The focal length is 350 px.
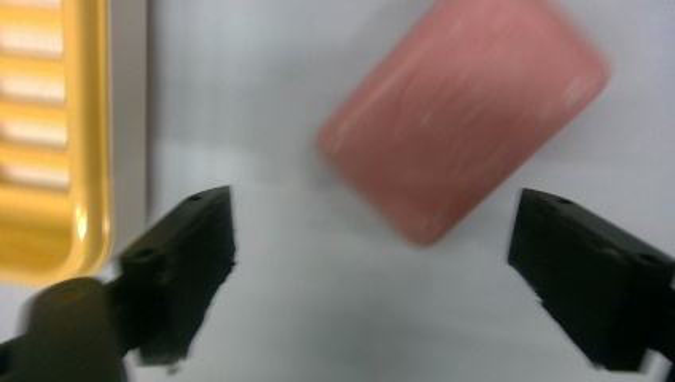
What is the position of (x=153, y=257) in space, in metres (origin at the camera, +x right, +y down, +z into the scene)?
(-0.033, 0.012, 0.063)

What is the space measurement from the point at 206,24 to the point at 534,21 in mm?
110

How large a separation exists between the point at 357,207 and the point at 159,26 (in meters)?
0.103

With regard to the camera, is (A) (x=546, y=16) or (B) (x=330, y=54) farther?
(B) (x=330, y=54)

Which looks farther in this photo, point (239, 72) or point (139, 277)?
point (239, 72)

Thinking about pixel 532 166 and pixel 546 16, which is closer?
pixel 546 16

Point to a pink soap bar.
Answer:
(465, 120)

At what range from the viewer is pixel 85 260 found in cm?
11.5

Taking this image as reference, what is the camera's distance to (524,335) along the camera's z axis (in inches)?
5.64

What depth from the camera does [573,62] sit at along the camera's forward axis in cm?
9.3

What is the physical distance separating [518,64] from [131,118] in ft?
0.409

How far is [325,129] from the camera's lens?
0.108 m

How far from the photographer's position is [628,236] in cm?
6.8

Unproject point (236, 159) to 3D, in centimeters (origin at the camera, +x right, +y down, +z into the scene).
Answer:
(-4.0, -1.2, 13.9)

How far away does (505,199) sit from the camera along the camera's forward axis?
0.132 m

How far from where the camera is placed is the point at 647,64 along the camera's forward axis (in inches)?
4.66

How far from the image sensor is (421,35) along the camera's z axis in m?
0.099

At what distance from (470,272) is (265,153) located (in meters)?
0.096
